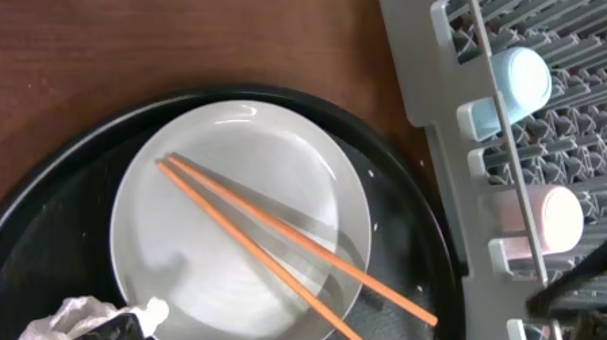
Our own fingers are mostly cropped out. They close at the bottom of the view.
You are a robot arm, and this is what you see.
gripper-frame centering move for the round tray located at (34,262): left 18.8 centimeters, then down 8.0 centimeters
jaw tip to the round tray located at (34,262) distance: 24.4 centimeters
